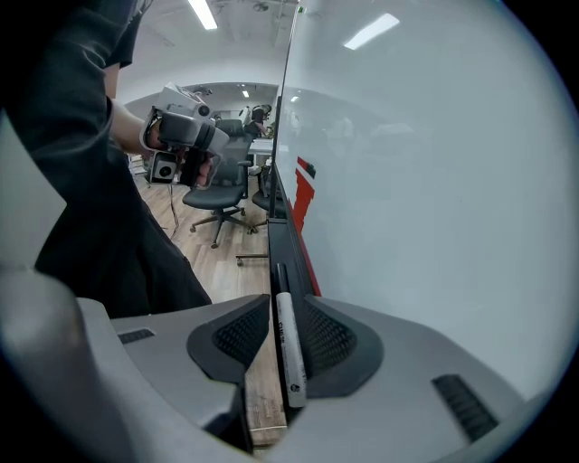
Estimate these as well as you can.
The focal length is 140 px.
Q: The spot at pixel (168, 212) — depth?
Options: 149.7 cm | 258.5 cm | 86.7 cm
A: 149.7 cm
Q: The spot at pixel (221, 246) — depth?
Options: 260.5 cm | 60.5 cm | 125.6 cm
A: 125.6 cm
Q: The spot at pixel (173, 165) — depth?
Options: 14.5 cm | 38.7 cm | 23.7 cm
A: 14.5 cm
Q: The spot at pixel (212, 240) — depth?
Options: 196.5 cm | 127.8 cm | 83.2 cm
A: 127.8 cm
Q: The spot at pixel (396, 241) — depth?
Options: 19.9 cm | 11.3 cm | 6.4 cm
A: 6.4 cm
Q: The spot at pixel (365, 121) — depth?
Options: 7.8 cm | 5.1 cm | 3.3 cm | 12.1 cm
A: 7.8 cm
Q: Depth reading at the spot at pixel (298, 103)?
Options: 24.7 cm | 52.7 cm
A: 24.7 cm
